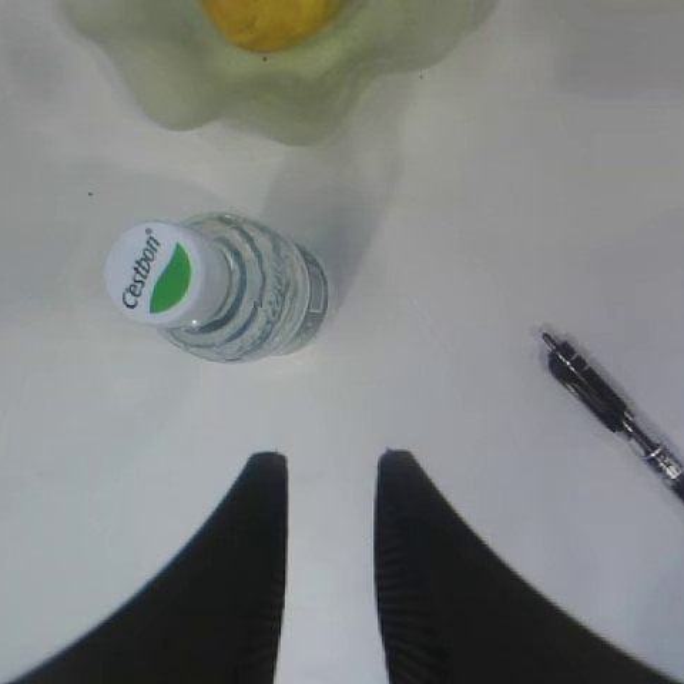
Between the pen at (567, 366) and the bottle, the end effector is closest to the bottle.
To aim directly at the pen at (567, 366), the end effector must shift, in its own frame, down.
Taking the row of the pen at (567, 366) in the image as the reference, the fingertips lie below it.
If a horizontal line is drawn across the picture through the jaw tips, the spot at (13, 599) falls below it.
